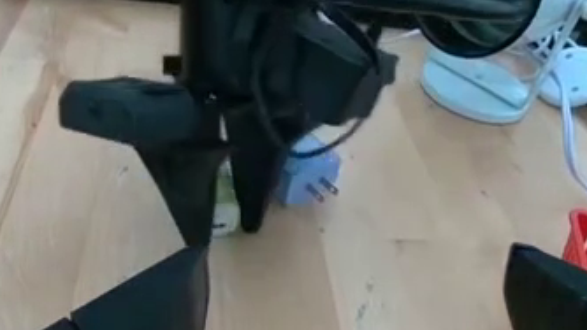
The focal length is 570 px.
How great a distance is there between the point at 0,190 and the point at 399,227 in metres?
0.246

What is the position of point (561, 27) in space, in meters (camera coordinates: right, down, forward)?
(0.214, -0.110, 0.447)

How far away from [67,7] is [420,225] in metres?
0.364

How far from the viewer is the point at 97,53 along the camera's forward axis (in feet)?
1.514

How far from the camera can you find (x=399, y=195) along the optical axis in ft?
1.286

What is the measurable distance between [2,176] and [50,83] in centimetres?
10.3

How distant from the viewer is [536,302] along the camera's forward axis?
9.1cm

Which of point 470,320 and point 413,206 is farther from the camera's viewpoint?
point 413,206

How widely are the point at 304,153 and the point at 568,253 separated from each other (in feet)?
0.548

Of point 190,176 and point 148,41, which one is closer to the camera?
point 190,176

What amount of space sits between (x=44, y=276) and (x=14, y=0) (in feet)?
1.030

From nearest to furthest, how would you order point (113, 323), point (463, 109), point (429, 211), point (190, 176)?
point (113, 323) < point (190, 176) < point (429, 211) < point (463, 109)

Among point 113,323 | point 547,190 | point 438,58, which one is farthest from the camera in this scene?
point 438,58

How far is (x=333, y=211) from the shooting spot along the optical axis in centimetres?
37.0

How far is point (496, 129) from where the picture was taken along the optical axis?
0.479 meters

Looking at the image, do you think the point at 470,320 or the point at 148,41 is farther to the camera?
the point at 148,41

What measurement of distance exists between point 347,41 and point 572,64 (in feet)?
1.132

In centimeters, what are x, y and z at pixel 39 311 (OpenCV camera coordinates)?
(-12.5, 7.2, 27.9)

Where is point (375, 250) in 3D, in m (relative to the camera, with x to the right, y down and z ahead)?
(0.051, 0.053, 0.349)

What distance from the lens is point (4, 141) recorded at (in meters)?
0.366

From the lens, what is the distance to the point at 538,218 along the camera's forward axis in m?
0.399

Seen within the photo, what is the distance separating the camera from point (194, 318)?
0.094 meters

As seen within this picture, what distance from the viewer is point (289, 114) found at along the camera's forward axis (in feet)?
0.920
